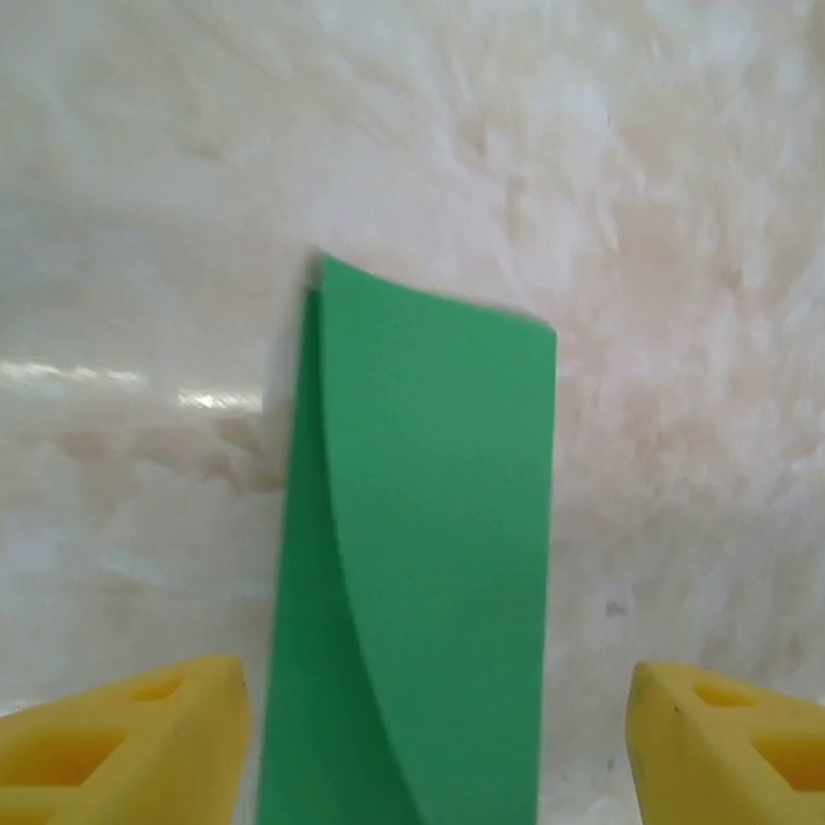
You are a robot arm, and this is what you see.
1. Looking at the wrist feed, should the fingers be moved up or down to point at the thin bright green paper sheet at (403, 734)?
Down
2. From the wrist camera, does the thin bright green paper sheet show up left or right of the gripper?
Left
3. Compute the distance along the gripper's forward axis from the finger tips to the thin bright green paper sheet.
9.3 cm
